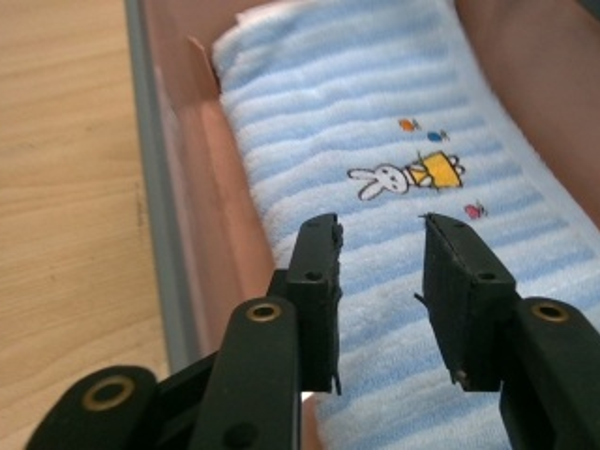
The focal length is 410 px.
Distance from the yellow dress at <441, 171> to point <40, 199>?
=> 8.4 inches.
Which has the lower depth value, point <36, 409> or point <40, 199>?
=> Point <36, 409>.
Tell me the distance between the camera and the yellow dress at <441, 171>.
=> 7.8 inches.
The towel at <392, 141> or point <173, 100>: which one is farther away from the camera?
=> The towel at <392, 141>.
